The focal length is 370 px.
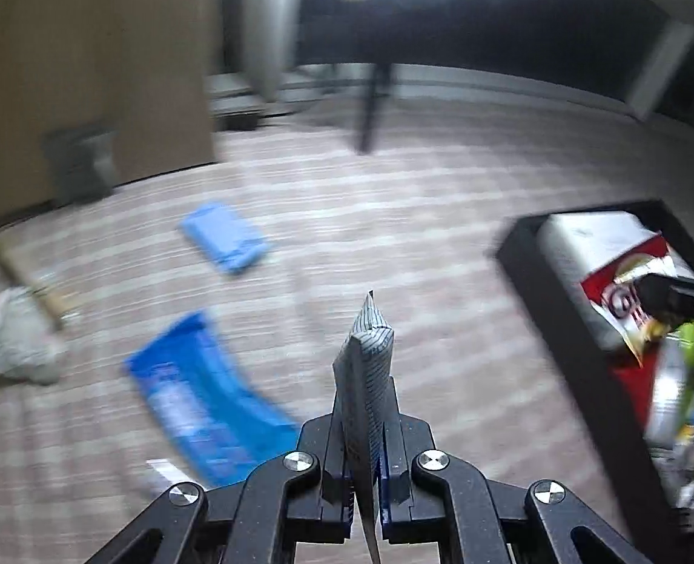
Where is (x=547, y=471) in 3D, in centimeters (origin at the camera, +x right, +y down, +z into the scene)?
(14.0, 13.4, 21.1)

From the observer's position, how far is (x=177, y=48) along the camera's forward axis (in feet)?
0.808

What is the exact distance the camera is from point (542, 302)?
0.266 m

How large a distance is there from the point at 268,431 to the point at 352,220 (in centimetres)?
18.3

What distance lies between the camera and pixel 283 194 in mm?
323

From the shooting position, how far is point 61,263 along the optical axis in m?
0.253

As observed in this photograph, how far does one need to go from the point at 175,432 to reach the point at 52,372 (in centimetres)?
11.2

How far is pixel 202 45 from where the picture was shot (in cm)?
25.3

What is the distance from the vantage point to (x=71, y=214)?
0.282 m

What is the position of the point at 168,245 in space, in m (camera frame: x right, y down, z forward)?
(-0.145, -0.030, 0.277)

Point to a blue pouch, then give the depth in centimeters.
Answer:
(203, 400), 21.6 centimeters

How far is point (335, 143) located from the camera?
37.5 cm

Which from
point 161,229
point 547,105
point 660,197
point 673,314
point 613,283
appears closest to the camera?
point 673,314

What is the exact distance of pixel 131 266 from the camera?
26.1 cm

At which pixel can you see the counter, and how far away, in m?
[433,218], 0.330 m

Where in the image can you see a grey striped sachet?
(366,363)

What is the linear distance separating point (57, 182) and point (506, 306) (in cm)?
42.8

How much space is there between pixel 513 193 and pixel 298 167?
231 millimetres

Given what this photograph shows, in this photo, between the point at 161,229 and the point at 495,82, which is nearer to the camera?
the point at 161,229

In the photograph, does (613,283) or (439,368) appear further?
(439,368)
